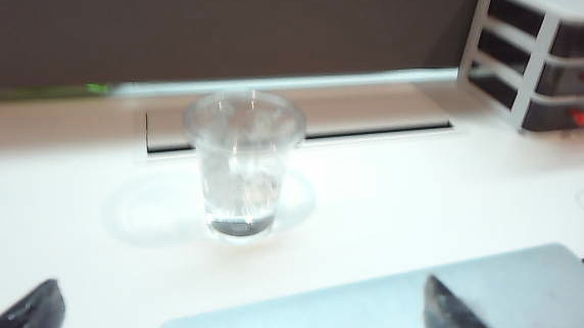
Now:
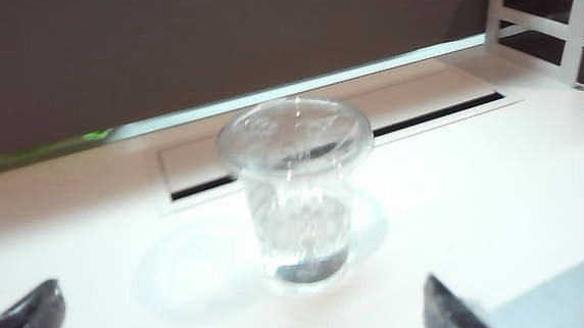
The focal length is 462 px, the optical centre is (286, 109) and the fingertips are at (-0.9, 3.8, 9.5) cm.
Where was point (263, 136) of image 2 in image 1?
[222, 117]
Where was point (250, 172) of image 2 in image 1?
[205, 142]
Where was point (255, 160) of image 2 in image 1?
[212, 135]
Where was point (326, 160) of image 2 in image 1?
[264, 143]
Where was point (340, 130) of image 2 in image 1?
[282, 122]
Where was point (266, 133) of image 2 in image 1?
[224, 114]
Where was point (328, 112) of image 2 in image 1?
[276, 108]
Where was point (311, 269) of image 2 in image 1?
[238, 225]
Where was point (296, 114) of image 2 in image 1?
[251, 104]
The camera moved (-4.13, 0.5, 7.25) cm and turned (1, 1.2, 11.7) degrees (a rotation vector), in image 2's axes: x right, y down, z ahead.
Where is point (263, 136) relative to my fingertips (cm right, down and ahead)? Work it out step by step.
Same point in image 1: (222, 117)
Lens distortion: small
Corrected for the turn = (222, 117) rotated by (-1, -1.2, -11.7) degrees = (216, 139)
Shift in x = 216 - 263 = -47 px
Pixels from centre = 216 - 286 = -70 px
Depth = (focal length * move right - pixels from centre * move ahead) / shift = (462 * (-4.13) - (-70) * 7.25) / (-47) = (-1908.06 - (-507.5)) / (-47) = -1400.56 / (-47) = 29.8 cm
Right of the camera = (x - centre x) * depth / focal length = (263 - 286) * 29.8 / 462 = -1.5 cm
Down from the camera = (y - centre y) * depth / focal length = (136 - 109) * 29.8 / 462 = 1.7 cm
Offset = (right, down, depth) - fingertips = (-1.5, 1.7, 29.8) - (-0.9, 3.8, 9.5) = (-0.6, -2.1, 20.3) cm
If I closed now, would that point be between the fingertips? no
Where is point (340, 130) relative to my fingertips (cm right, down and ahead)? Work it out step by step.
Same point in image 1: (282, 122)
Lens distortion: small
Corrected for the turn = (282, 122) rotated by (-1, -1.2, -11.7) degrees = (276, 132)
Shift in x = 276 - 340 = -64 px
Pixels from centre = 276 - 286 = -10 px
Depth = (focal length * move right - pixels from centre * move ahead) / shift = (462 * (-4.13) - (-10) * 7.25) / (-64) = (-1908.06 - (-72.5)) / (-64) = -1835.56 / (-64) = 28.7 cm
Right of the camera = (x - centre x) * depth / focal length = (340 - 286) * 28.7 / 462 = 3.4 cm
Down from the camera = (y - centre y) * depth / focal length = (130 - 109) * 28.7 / 462 = 1.3 cm
Offset = (right, down, depth) - fingertips = (3.4, 1.3, 28.7) - (-0.9, 3.8, 9.5) = (4.3, -2.5, 19.2) cm
If I closed now, would that point be between the fingertips? no
